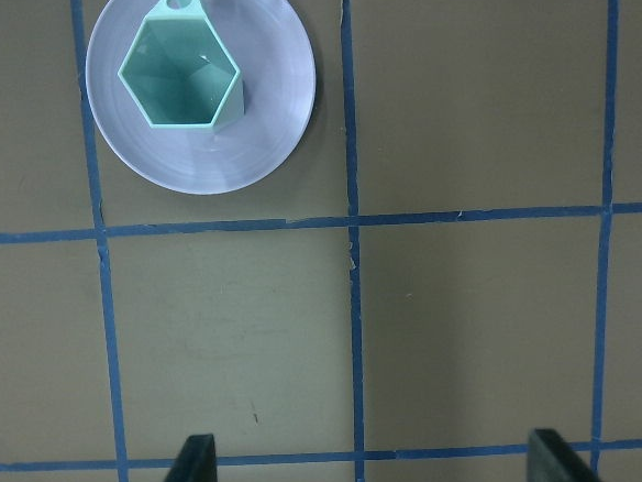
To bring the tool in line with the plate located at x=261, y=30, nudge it left.
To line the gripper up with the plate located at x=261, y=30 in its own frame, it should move 76 mm left and 229 mm up.
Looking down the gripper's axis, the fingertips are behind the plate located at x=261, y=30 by 326 mm.
